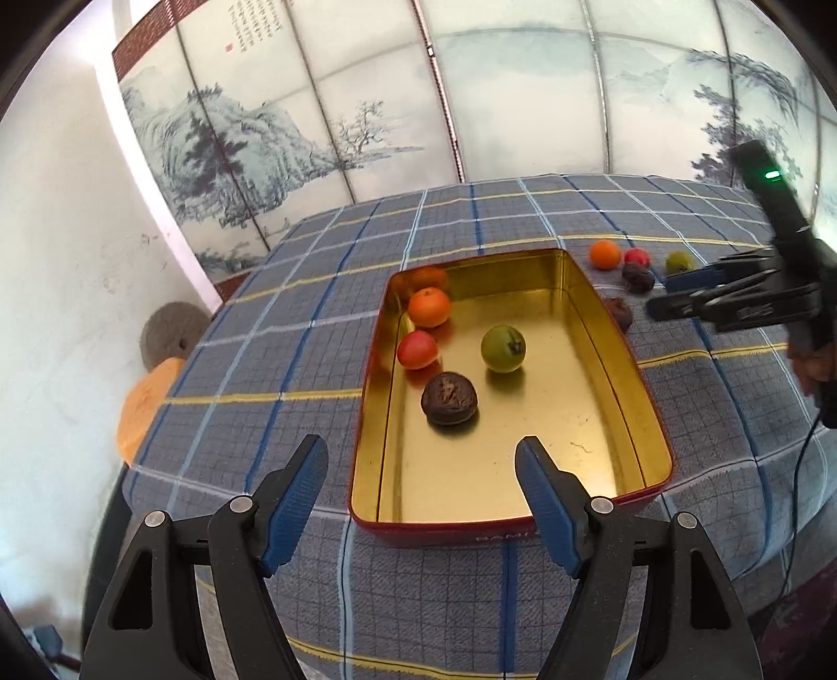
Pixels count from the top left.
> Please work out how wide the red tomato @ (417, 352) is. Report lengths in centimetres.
Roughly 3.3cm.
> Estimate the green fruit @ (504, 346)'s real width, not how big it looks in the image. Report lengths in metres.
0.034m, roughly.
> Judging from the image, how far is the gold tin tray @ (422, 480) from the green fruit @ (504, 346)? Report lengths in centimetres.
Straight line: 11.2cm.
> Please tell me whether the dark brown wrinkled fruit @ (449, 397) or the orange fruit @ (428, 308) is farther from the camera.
The more distant is the orange fruit.
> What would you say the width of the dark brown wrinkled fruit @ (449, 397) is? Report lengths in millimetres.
I'd say 39mm.
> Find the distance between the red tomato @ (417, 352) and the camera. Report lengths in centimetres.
It's 25.5cm away.
